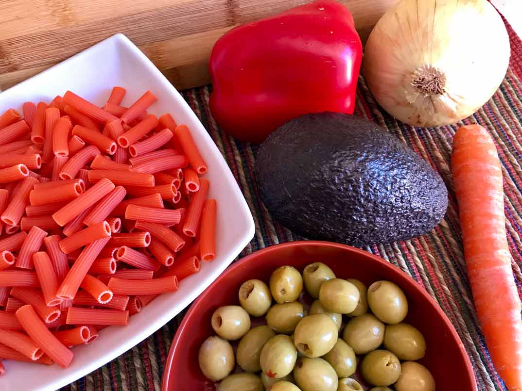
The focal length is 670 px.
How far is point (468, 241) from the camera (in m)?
0.394
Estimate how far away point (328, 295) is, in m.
0.333
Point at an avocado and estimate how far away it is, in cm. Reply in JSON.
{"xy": [347, 181], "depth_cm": 34.5}
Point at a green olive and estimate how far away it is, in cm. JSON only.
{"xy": [252, 348], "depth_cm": 33.3}
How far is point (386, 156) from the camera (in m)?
0.354
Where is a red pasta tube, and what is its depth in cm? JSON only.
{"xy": [143, 285], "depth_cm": 33.7}
